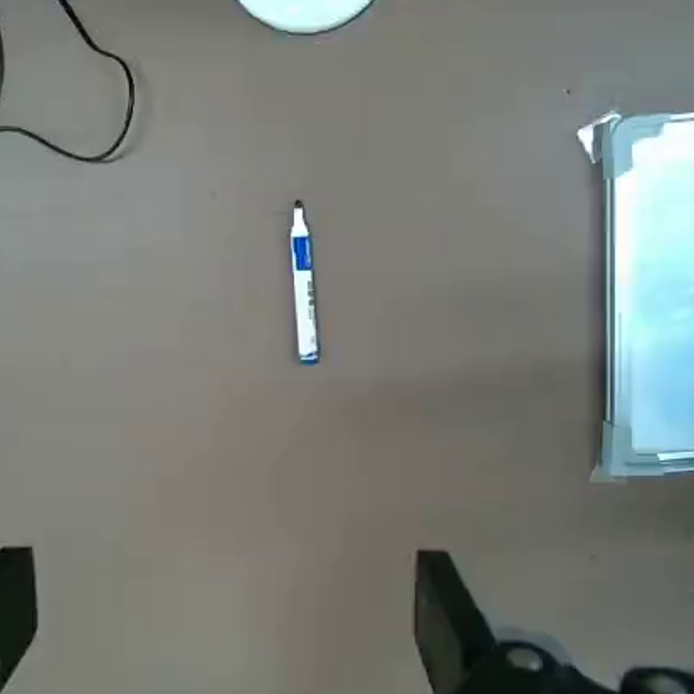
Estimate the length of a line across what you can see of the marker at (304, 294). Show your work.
Actual size ≈ 13.6 cm
Edge pixels: (298, 200), (309, 363)
Size in pixels = √((309 - 298)² + (363 - 200)²) = 163 px
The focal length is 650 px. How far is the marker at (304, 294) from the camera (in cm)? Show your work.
Distance = focal length × actual size / size in pixels = 650 × 13.6 / 163 = 54.2 cm
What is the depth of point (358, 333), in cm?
55.9
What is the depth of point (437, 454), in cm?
57.1
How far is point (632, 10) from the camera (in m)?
0.508
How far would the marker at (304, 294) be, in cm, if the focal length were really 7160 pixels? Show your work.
Distance = focal length × actual size / size in pixels = 7160 × 13.6 / 163 = 597.4 cm
